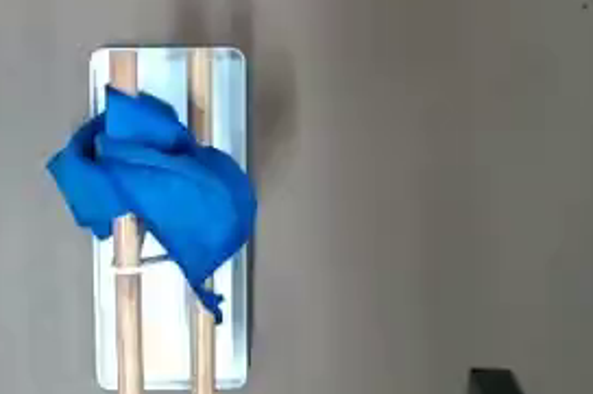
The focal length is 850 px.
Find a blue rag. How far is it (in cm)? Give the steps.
Pixel: (153, 181)
Edge pixels: (77, 131), (240, 248)
Span in the image = √((240 - 77)² + (248 - 131)²) = 201 px
True span ≈ 11.0 cm
Depth = focal length × true span / span in the image = 850 × 11.0 / 201 = 46.5 cm
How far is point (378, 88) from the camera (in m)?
0.60
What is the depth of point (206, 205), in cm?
45.4
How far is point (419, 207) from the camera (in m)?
0.60
